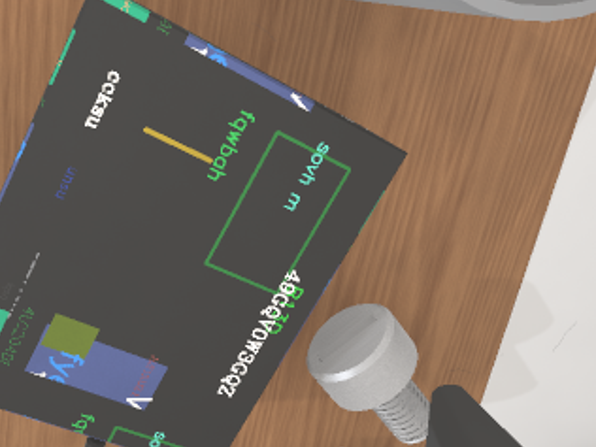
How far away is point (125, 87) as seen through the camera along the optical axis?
0.593 ft

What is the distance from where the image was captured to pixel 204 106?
0.619ft

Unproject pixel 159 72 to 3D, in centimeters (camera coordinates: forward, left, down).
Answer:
(18.2, 3.7, -4.1)

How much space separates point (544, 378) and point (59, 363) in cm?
21.8

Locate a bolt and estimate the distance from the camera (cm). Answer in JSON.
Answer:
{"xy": [370, 368], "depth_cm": 24.1}

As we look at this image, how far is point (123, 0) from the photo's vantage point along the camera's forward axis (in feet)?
0.569

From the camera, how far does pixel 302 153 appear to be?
20.1 cm

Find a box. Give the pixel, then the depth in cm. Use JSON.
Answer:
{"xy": [155, 240], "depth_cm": 19.8}

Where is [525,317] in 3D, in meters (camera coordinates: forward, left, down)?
(0.302, -0.097, 0.041)

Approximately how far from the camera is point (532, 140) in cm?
27.1

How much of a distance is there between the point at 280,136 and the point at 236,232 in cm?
3.1

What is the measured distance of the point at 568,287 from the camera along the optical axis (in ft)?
0.991

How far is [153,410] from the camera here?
21.8 centimetres

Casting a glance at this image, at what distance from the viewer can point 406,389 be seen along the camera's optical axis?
0.264 meters
